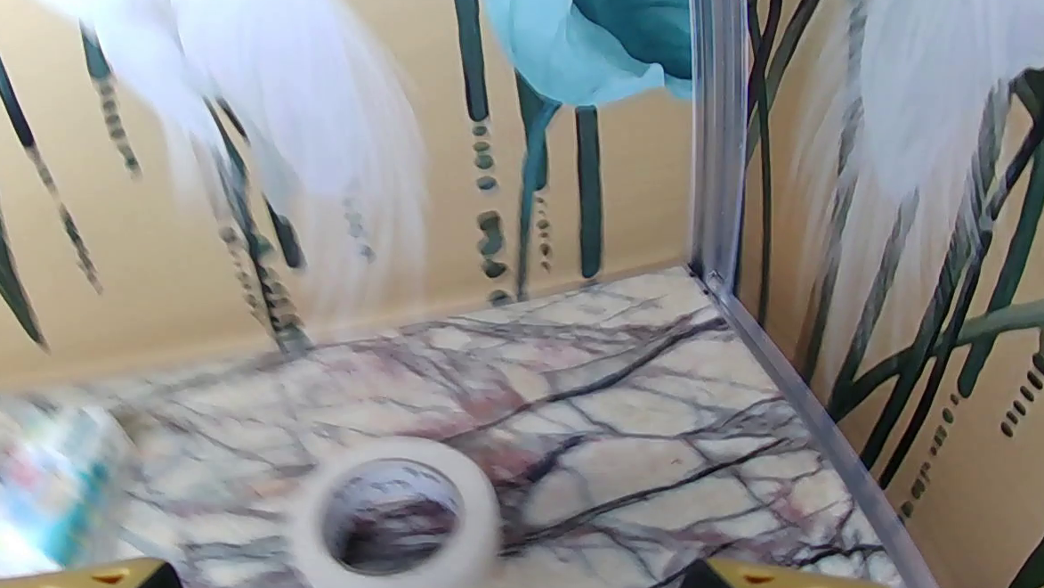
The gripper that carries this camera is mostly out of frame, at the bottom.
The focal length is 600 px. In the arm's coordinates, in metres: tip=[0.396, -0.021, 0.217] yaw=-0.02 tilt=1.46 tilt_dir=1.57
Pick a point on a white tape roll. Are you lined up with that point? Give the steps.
White tape roll: at (392, 484)
Going straight down, the gripper lands: below the picture
Gap right in the picture ~ -0.064 m
Gap up in the picture ~ 0.167 m
Picture right, in the arm's axes = (cos(yaw), sin(yaw)) = (cos(-0.02), sin(-0.02)) = (1.000, -0.020)
Picture up, in the arm's axes = (-sin(yaw), cos(yaw)) = (0.020, 1.000)
Move = gap right * picture right + gap up * picture up = -0.064 * (1.000, -0.020) + 0.167 * (0.020, 1.000) = (-0.061, 0.168) m
Target = tip + move = (0.396, -0.021) + (-0.061, 0.168) = (0.335, 0.147) m
Length of the move = sqrt((-0.061)**2 + 0.168**2) = 0.179 m
Lined up (within 0.02 m)? 0.179 >= 0.02, so no
